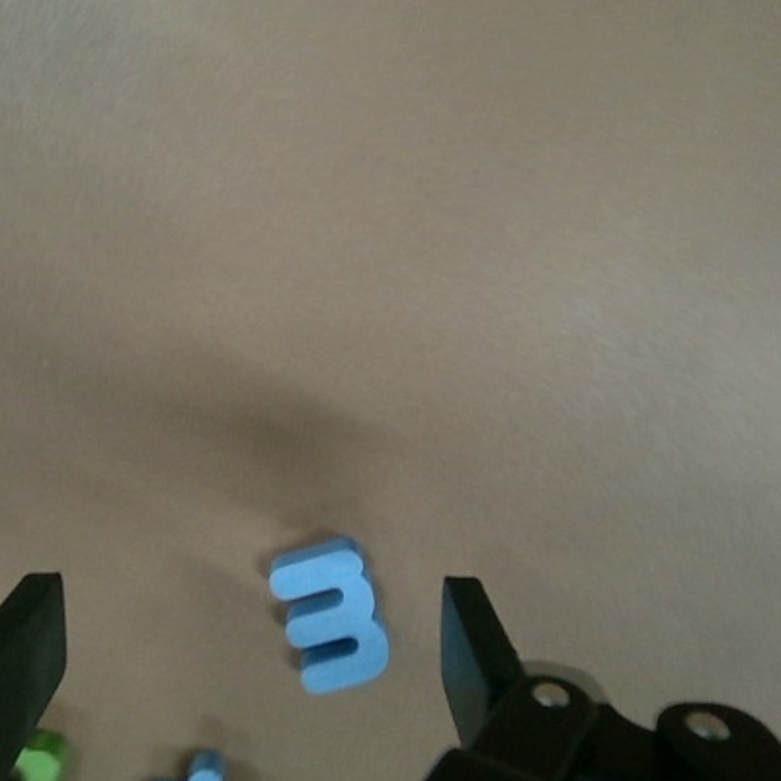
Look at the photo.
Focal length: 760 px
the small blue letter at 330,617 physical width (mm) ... 24
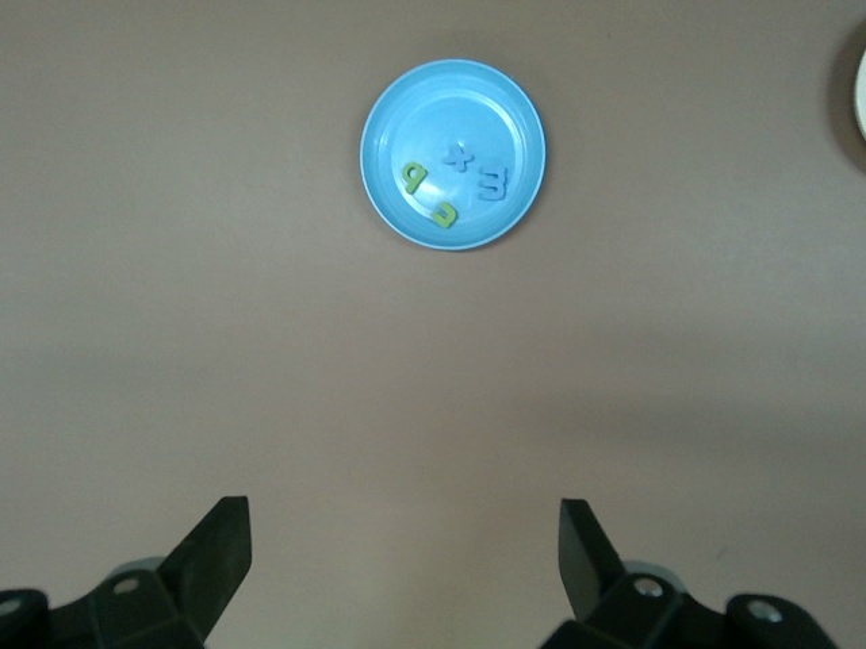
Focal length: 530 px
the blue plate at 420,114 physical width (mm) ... 201
